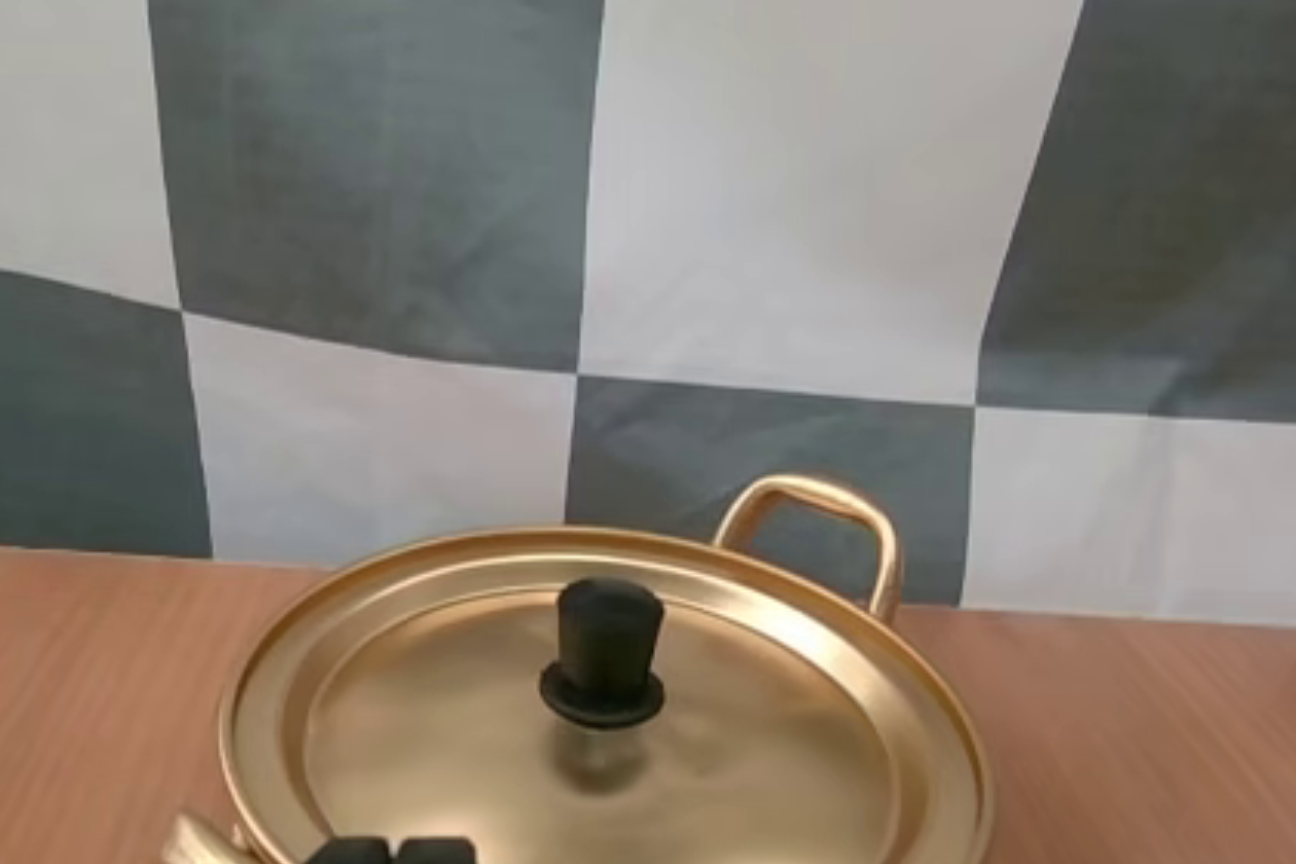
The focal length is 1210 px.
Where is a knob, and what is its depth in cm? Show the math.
Position in the image: (600, 655)
Edges: (600, 729), (605, 578)
Span in the image = √((605 − 600)² + (729 − 578)²) = 151 px
Actual span ≈ 3.3 cm
Depth = focal length × actual span / span in the image = 1210 × 3.3 / 151 = 26.4 cm
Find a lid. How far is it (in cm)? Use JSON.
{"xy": [600, 776], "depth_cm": 24.8}
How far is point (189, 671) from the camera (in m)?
0.397
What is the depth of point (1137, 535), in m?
0.470
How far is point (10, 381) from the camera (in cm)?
50.3
